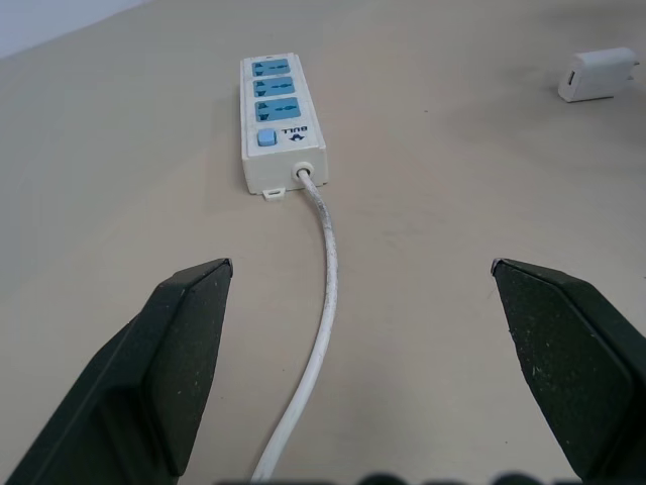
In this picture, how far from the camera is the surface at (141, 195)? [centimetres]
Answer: Approximately 29.9 cm.
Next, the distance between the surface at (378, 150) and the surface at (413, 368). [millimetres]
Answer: Approximately 184 mm.
